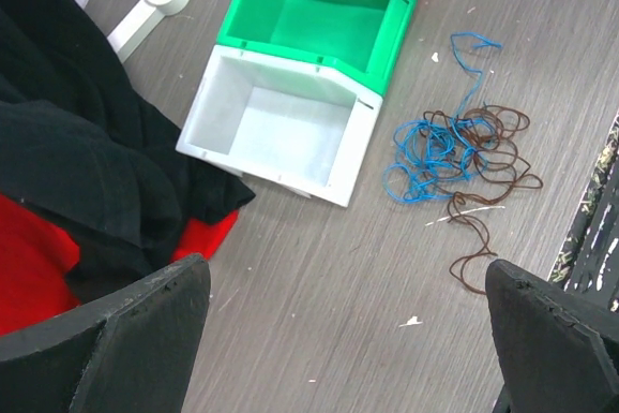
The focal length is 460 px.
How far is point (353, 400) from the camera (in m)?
0.460
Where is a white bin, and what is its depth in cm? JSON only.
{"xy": [278, 126], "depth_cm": 53.7}
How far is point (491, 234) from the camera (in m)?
0.453
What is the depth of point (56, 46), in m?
0.509
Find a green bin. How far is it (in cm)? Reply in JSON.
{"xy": [323, 5], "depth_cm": 54.7}
